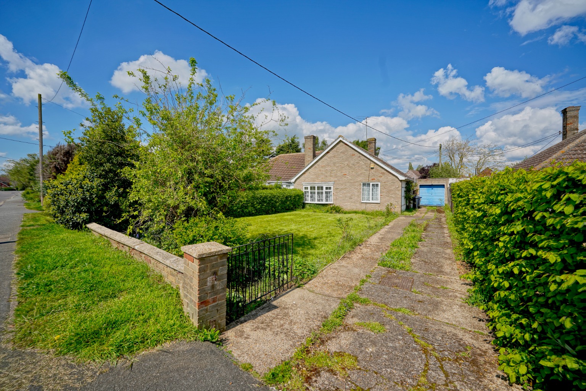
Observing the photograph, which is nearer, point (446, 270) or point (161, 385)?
point (161, 385)

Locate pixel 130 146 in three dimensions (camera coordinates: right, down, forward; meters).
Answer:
(-4.79, -1.44, 6.98)

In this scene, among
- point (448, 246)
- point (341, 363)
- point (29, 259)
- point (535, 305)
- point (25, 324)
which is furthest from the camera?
point (448, 246)

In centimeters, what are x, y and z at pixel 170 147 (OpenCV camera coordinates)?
(-307, -119, 594)

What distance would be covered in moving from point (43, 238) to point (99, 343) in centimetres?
782

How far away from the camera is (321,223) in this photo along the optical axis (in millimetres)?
13406

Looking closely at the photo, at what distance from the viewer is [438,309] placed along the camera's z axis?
14.2ft

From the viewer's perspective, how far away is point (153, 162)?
6082 millimetres

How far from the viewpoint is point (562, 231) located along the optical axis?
7.25 ft

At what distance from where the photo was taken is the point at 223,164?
245 inches

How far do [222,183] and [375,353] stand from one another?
5036mm

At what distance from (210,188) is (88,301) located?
328 centimetres

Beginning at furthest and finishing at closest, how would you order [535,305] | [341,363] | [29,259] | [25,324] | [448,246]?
[448,246] > [29,259] > [25,324] > [341,363] > [535,305]

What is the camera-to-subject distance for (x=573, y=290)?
1.96 metres

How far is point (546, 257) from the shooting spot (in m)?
2.22

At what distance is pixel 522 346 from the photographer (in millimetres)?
2656

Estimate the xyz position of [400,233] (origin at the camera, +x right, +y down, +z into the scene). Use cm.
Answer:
(489, 174, 1079)

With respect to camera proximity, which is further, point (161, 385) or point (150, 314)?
point (150, 314)

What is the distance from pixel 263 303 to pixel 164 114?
498 centimetres

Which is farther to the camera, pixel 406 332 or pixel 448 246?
pixel 448 246

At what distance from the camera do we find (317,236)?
33.8 ft

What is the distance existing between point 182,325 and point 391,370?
2882 mm

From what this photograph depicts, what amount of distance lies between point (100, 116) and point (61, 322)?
986 centimetres
